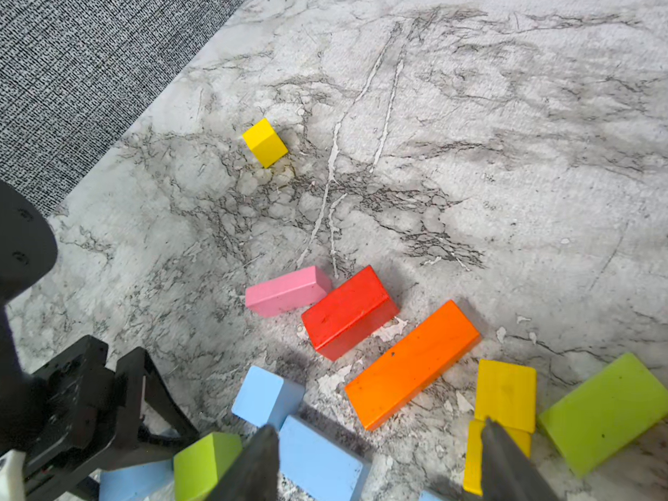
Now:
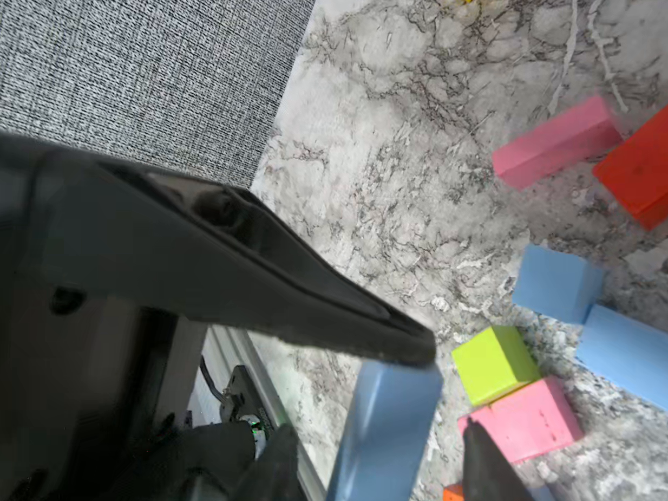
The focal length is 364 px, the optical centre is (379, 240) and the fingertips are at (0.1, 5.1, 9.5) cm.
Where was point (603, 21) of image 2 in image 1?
[336, 216]
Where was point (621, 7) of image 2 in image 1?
[346, 211]
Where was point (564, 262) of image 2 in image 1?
[271, 381]
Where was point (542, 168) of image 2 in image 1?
[281, 306]
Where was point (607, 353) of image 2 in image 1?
[288, 454]
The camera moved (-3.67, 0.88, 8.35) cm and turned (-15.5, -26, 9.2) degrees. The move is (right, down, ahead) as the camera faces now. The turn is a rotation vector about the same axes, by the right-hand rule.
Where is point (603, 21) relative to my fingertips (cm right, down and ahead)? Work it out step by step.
Same point in image 1: (336, 216)
Lens distortion: small
Without the rotation = (336, 216) rotated by (15.5, 26, -9.2) degrees = (496, 101)
Disparity in x = 496 - 603 = -107 px
Pixels from centre = 496 - 379 = 117 px
Depth = (focal length · move right - pixels from centre · move ahead) / disparity = (364 · (-3.67) - 117 · 8.35) / (-107) = (-1335.88 - 976.95) / (-107) = -2312.83 / (-107) = 21.6 cm
Right of the camera ≈ 13.3 cm
Down from the camera ≈ -12.0 cm
Offset = (right, down, depth) - fingertips = (13.3, -12.0, 21.6) - (0.1, 5.1, 9.5) = (13.2, -17.1, 12.1) cm
If I closed now, would that point be between the fingertips? no
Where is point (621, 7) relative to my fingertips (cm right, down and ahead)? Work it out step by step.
Same point in image 1: (346, 211)
Lens distortion: small
Without the rotation = (346, 211) rotated by (15.5, 26, -9.2) degrees = (507, 92)
Disparity in x = 507 - 621 = -114 px
Pixels from centre = 507 - 379 = 128 px
Depth = (focal length · move right - pixels from centre · move ahead) / disparity = (364 · (-3.67) - 128 · 8.35) / (-114) = (-1335.88 - 1068.8) / (-114) = -2404.68 / (-114) = 21.1 cm
Right of the camera ≈ 14.1 cm
Down from the camera ≈ -12.6 cm
Offset = (right, down, depth) - fingertips = (14.1, -12.6, 21.1) - (0.1, 5.1, 9.5) = (14.0, -17.7, 11.6) cm
If I closed now, would that point be between the fingertips? no
